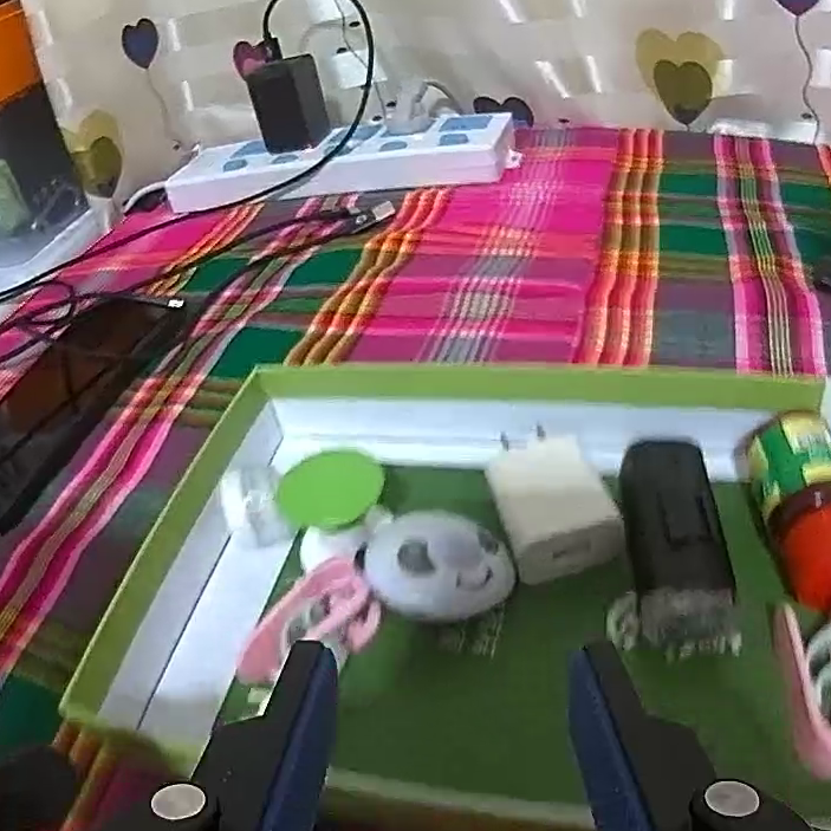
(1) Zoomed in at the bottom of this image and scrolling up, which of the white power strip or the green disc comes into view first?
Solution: The green disc
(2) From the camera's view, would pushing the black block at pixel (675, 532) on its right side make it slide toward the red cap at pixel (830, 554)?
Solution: No
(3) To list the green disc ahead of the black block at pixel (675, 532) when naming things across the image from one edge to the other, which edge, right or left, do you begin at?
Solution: Left
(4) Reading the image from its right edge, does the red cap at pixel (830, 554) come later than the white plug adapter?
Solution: No
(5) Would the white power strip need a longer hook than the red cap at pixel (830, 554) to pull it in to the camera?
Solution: Yes
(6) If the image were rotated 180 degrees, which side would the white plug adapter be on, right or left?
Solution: Left
